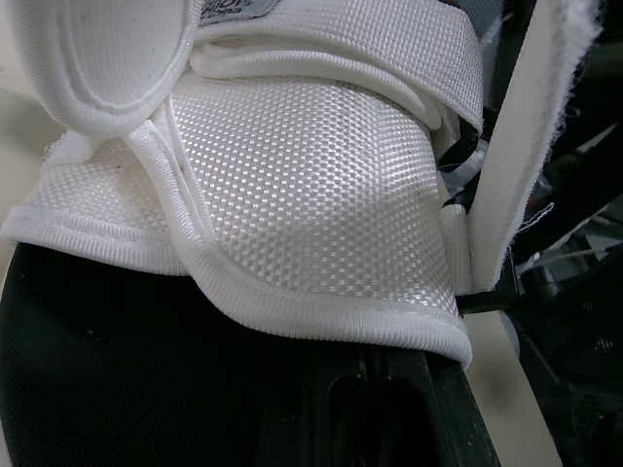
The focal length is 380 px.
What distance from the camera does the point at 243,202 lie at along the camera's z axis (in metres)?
0.065

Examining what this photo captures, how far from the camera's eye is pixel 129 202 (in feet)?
0.241

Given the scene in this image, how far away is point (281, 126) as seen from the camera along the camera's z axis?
0.072 metres

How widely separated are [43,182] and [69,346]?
0.034m

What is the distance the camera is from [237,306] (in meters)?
0.061

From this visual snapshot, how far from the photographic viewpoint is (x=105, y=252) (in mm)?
70

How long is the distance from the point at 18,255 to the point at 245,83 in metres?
0.058

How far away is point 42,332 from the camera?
71mm

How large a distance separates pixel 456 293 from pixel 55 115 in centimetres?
7.3

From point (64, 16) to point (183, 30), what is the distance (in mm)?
25

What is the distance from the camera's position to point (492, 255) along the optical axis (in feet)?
0.226

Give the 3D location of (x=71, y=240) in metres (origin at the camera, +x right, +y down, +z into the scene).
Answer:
(-0.044, 0.001, 0.070)

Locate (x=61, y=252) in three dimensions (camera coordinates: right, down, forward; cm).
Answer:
(-5.0, 0.4, 7.6)

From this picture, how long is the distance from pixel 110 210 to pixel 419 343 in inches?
2.37

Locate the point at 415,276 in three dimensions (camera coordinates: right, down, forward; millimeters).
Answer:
(17, 7, 63)

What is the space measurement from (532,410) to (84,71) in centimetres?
16.6

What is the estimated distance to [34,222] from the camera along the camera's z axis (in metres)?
0.071

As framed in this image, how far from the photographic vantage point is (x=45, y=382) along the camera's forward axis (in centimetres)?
6.9
